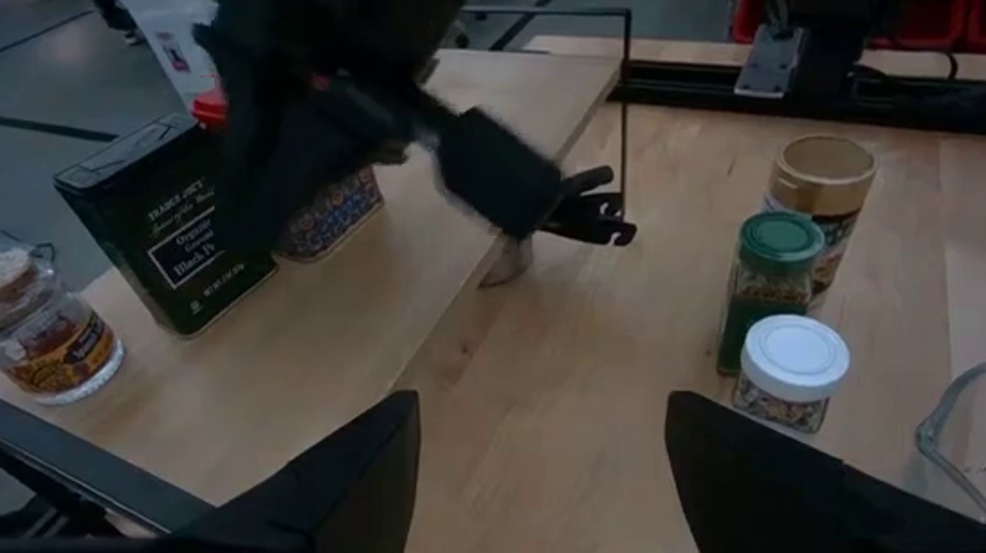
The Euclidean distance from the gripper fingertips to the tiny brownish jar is 231 mm.
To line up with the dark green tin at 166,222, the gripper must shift left.
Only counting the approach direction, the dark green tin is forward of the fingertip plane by 145 mm.
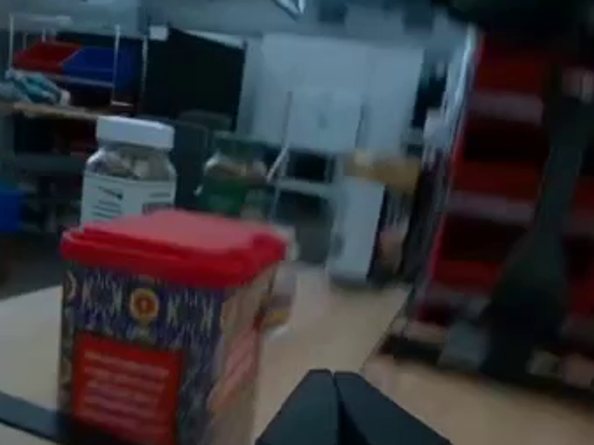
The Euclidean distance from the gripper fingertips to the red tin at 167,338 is 50 mm.
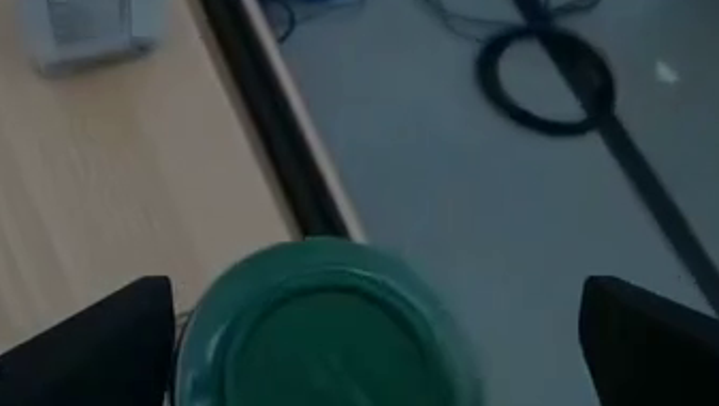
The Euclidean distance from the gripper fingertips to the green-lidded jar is 22 mm.
